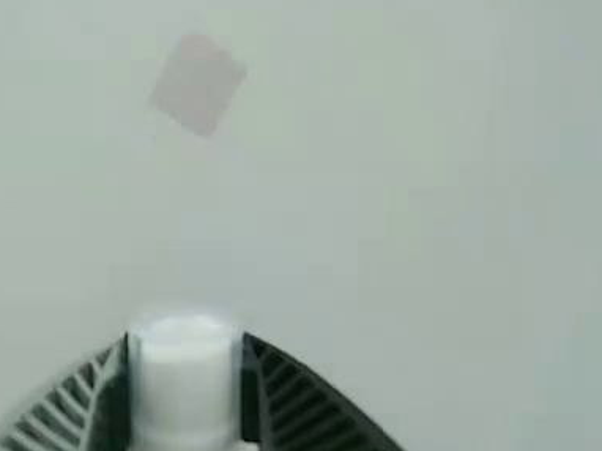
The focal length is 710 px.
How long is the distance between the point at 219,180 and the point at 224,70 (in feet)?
0.265

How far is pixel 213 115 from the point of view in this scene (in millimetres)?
517

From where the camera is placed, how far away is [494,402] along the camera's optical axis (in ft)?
2.043

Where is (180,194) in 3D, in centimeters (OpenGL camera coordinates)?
(-8.9, 2.3, -52.4)

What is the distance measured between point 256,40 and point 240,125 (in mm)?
61

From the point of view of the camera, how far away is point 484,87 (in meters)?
0.533

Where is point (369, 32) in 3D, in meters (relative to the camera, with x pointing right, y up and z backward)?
(0.047, 0.135, -0.509)

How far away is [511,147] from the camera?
554mm

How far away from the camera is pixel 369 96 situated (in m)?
0.530

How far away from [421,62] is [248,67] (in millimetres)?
123

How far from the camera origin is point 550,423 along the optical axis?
0.636 m

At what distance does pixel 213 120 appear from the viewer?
518 millimetres

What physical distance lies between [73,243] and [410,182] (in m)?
0.261

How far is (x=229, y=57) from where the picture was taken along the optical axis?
504 millimetres

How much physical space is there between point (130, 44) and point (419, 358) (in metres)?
0.340

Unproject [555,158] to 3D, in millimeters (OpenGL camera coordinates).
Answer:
(187, 50, -558)

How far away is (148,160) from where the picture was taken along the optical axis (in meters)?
0.512

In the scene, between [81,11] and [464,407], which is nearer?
[81,11]

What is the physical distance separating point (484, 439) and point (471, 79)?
0.310 metres
